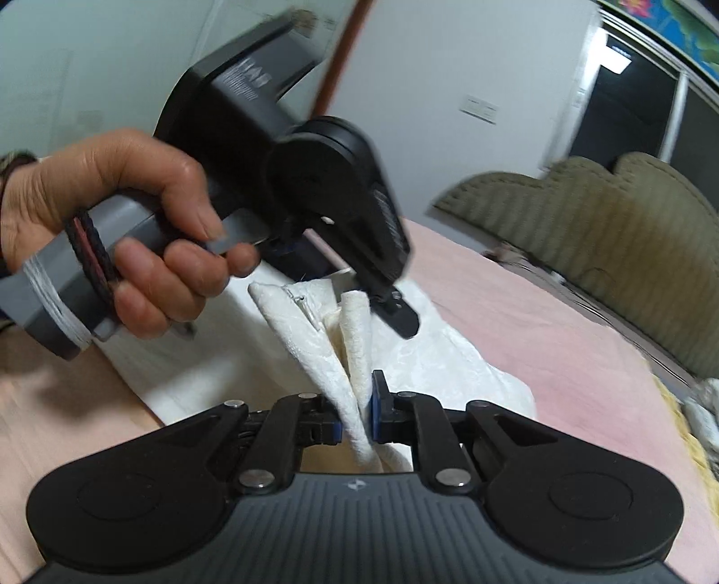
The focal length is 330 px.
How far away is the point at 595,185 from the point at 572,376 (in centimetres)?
114.1

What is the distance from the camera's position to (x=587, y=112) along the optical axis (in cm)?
109.4

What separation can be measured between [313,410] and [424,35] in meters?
1.80

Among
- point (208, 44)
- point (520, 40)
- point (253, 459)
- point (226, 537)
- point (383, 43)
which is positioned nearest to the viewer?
point (226, 537)

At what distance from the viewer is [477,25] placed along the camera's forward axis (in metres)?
1.13

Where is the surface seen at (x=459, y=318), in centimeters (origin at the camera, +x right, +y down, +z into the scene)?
(13.7, 2.3, 45.3)

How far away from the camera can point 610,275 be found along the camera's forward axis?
1168 millimetres

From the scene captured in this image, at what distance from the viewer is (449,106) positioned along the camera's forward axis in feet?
4.37

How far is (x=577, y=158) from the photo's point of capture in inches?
44.03

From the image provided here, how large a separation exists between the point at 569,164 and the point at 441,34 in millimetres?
873

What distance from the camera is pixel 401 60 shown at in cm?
133.4

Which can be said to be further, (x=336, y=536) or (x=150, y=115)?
(x=150, y=115)

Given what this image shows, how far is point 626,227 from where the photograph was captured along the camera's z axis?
3.545ft

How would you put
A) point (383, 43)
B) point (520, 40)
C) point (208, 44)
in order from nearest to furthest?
point (208, 44), point (520, 40), point (383, 43)

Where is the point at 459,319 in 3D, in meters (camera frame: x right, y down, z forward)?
(0.137, 0.024, 0.449)

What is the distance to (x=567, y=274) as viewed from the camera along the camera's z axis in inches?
49.85

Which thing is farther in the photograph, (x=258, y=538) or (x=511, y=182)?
(x=511, y=182)

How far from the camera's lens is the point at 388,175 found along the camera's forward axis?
1549 mm

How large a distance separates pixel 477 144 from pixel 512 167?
191 mm

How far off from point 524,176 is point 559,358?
1096mm

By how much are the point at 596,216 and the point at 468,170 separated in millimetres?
615

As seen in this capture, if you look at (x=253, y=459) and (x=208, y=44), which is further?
(x=208, y=44)

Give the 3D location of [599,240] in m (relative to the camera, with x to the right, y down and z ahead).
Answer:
(1.027, -0.267, 1.159)
